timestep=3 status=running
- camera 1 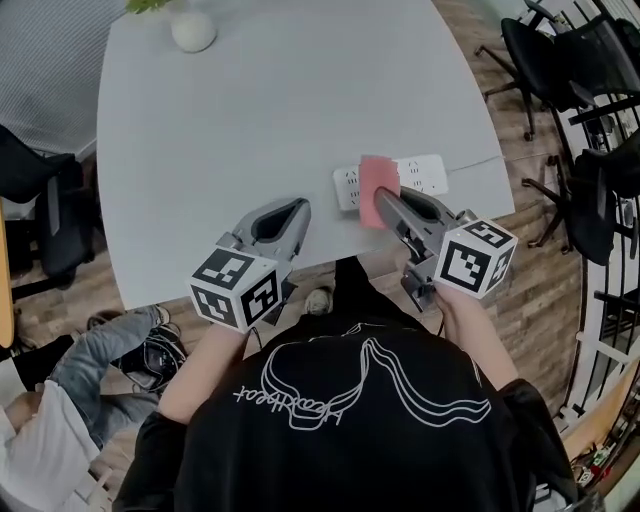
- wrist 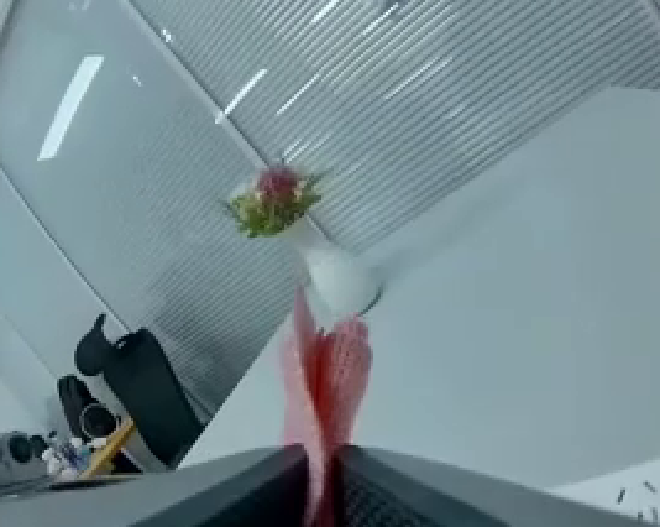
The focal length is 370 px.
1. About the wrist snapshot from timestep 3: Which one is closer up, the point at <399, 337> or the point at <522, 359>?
The point at <522, 359>, by the look of it.
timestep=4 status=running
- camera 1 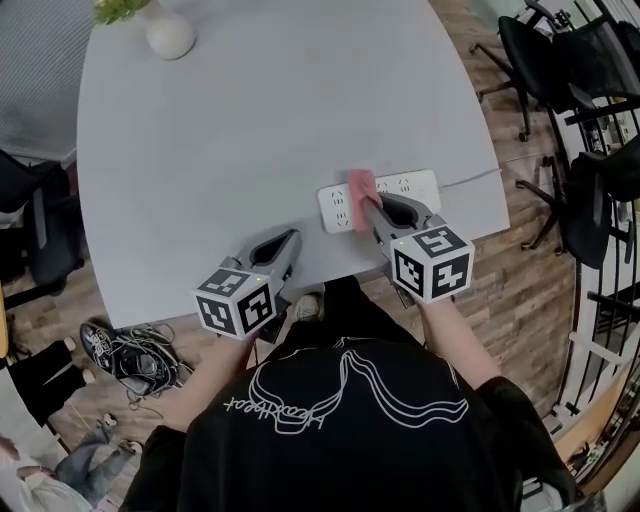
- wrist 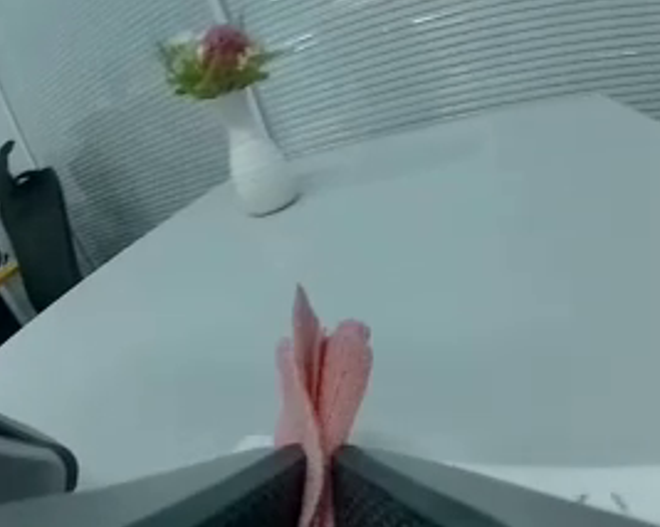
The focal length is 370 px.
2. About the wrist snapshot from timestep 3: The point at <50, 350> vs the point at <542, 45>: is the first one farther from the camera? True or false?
True
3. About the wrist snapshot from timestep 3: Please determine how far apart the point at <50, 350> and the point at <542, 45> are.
I'd say 116.8 inches.
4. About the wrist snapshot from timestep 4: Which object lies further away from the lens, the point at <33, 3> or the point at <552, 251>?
The point at <33, 3> is further.
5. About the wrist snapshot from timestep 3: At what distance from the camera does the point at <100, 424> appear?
The depth is 63.6 inches.
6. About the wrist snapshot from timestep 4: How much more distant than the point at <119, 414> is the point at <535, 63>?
The point at <535, 63> sits 19.1 inches further back.
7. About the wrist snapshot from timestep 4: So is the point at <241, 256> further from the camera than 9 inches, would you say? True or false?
True
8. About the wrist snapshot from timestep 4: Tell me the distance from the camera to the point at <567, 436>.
Approximately 6.1 inches.
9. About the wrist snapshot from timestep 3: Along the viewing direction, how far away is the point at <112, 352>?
Around 52.6 inches.
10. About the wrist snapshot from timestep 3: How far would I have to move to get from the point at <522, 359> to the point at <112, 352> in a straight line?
Looks like 58.6 inches.
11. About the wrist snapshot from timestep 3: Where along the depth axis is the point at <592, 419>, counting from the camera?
Maybe 8.1 inches.
